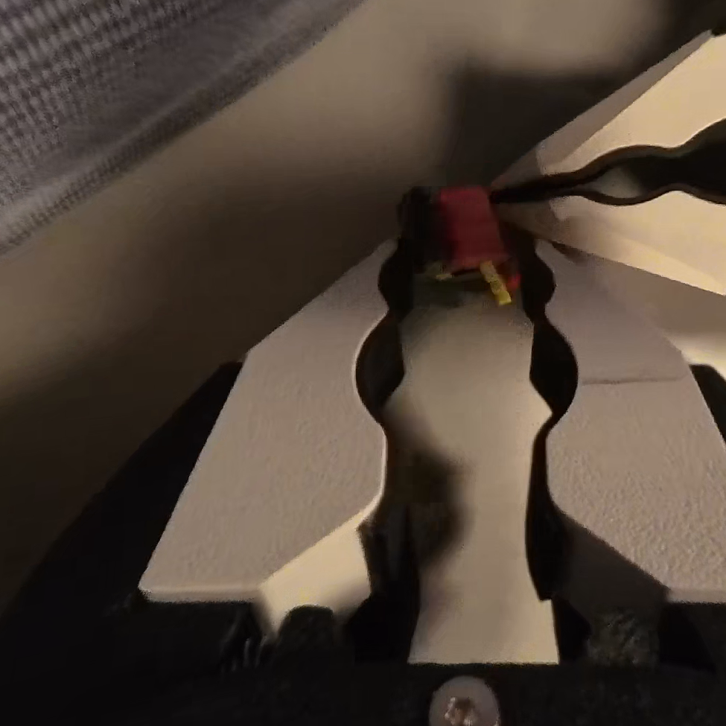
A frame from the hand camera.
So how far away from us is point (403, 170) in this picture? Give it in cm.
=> 16.0 cm
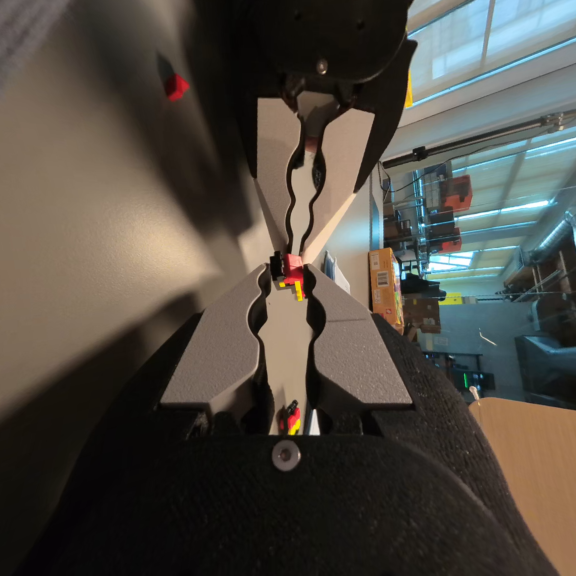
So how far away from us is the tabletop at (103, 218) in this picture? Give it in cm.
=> 9.8 cm
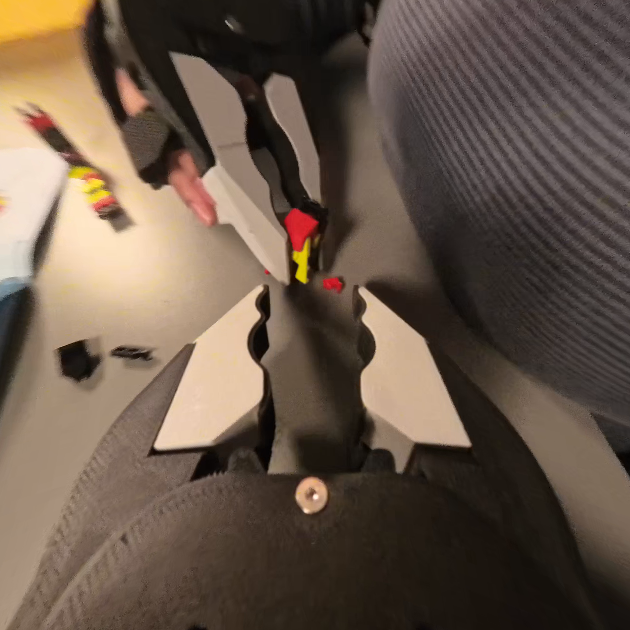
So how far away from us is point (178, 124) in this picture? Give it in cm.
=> 10.4 cm
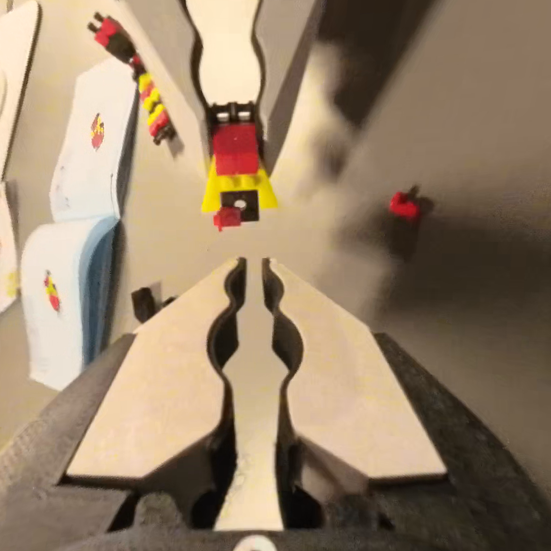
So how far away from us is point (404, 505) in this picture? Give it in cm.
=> 5.9 cm
